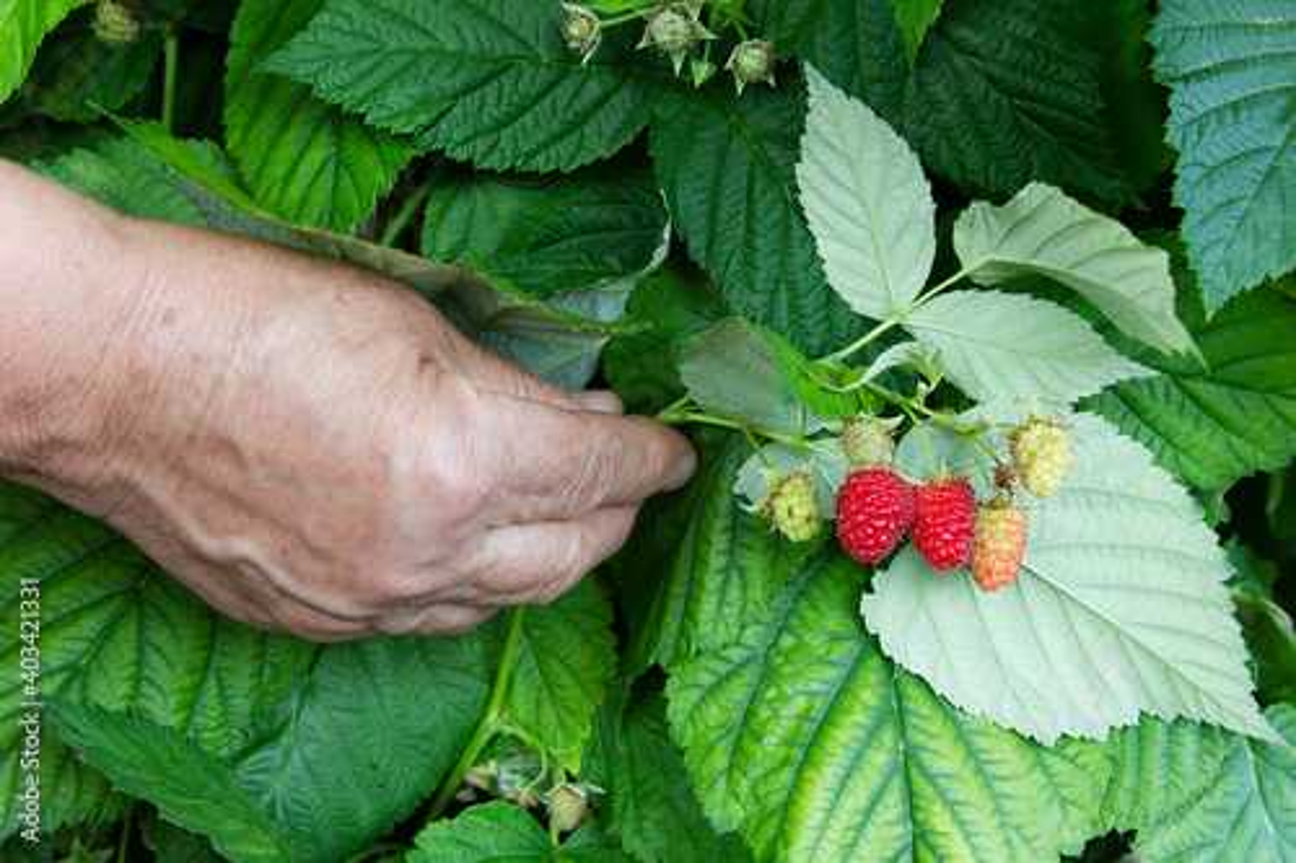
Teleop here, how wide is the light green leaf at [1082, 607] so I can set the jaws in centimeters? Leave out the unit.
7.5
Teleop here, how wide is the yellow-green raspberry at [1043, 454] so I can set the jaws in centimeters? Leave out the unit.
1.7
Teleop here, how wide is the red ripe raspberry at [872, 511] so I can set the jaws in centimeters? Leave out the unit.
1.6
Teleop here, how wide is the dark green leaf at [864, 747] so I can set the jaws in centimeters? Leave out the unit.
7.2
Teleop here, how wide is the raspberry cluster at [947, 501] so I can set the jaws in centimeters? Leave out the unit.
4.9
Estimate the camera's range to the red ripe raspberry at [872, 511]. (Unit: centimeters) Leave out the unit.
32.4
